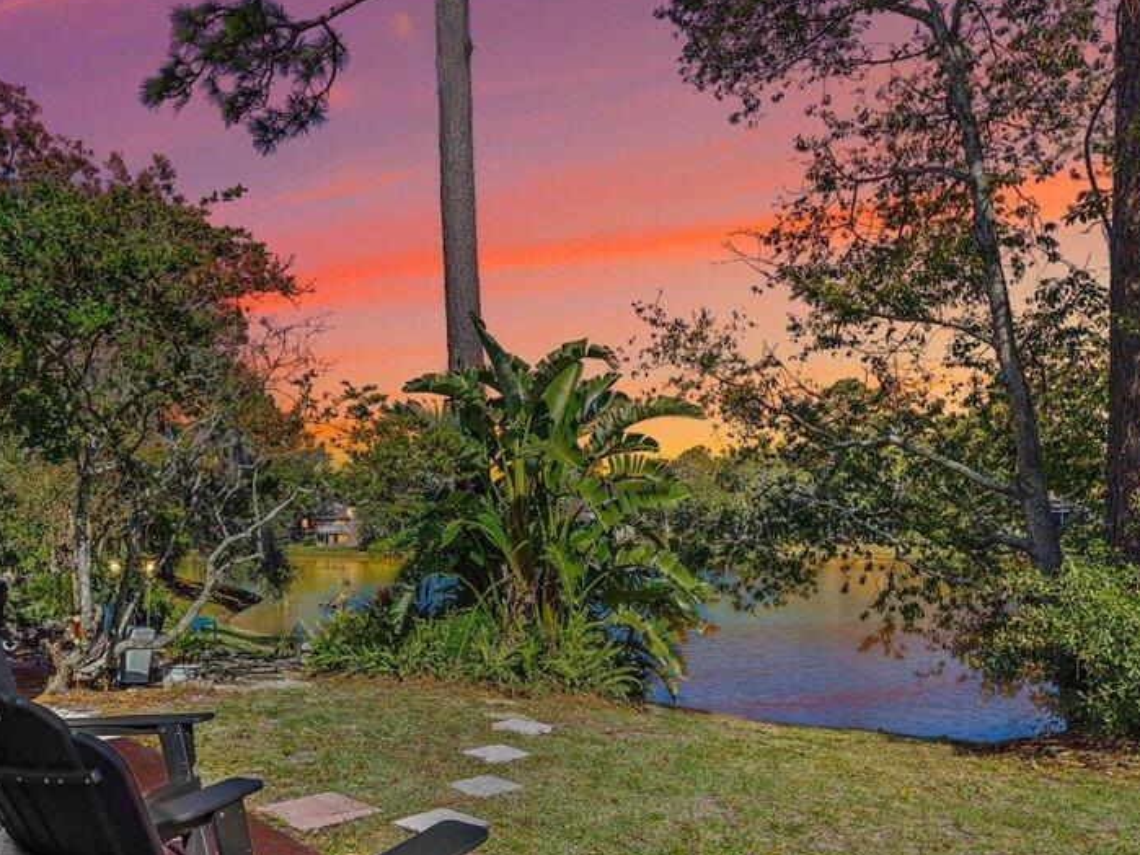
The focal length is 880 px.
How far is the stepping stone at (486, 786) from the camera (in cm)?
468.8
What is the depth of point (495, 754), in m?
5.398
